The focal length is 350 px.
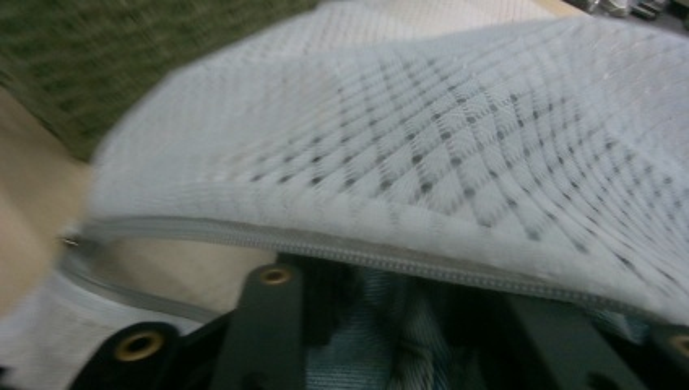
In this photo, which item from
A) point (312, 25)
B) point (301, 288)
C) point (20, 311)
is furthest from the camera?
point (312, 25)

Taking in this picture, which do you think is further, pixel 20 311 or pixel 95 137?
pixel 95 137

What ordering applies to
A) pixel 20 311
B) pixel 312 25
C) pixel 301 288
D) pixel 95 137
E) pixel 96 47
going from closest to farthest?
1. pixel 301 288
2. pixel 20 311
3. pixel 96 47
4. pixel 95 137
5. pixel 312 25

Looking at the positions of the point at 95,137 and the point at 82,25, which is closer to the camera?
the point at 82,25

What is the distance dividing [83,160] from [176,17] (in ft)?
0.302

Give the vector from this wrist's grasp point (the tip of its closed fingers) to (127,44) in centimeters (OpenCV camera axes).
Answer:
(-11.4, -8.2, 5.8)

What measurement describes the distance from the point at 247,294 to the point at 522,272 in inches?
2.12

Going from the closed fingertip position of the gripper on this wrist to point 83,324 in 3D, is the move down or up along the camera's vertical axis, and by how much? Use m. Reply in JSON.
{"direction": "down", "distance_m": 0.039}

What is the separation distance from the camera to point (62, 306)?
135mm

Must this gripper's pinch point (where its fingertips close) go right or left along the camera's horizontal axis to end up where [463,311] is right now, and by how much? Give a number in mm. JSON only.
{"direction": "right", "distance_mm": 18}

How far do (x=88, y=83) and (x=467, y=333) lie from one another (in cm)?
19.3

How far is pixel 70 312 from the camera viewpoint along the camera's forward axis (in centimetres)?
13.3

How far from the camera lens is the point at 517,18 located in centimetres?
30.9

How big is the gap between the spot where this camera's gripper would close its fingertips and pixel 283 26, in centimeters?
18.9

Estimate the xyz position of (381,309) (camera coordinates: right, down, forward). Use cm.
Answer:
(1.0, 2.9, 9.2)

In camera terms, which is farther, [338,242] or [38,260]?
[38,260]

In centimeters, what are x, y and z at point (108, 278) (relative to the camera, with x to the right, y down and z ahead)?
(-10.6, 3.7, 15.7)

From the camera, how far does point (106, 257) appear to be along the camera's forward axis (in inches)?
6.47

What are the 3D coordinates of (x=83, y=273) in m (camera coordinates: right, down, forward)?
(-0.112, 0.034, 0.151)

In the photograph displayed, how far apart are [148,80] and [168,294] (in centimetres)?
11.5

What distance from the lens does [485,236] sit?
7.5cm

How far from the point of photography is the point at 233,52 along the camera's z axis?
219mm

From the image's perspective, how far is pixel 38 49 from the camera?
14.5 cm

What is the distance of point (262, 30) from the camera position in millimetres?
233

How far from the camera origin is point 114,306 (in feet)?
0.442

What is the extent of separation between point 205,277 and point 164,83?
0.370 feet

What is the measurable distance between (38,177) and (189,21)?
0.115 meters
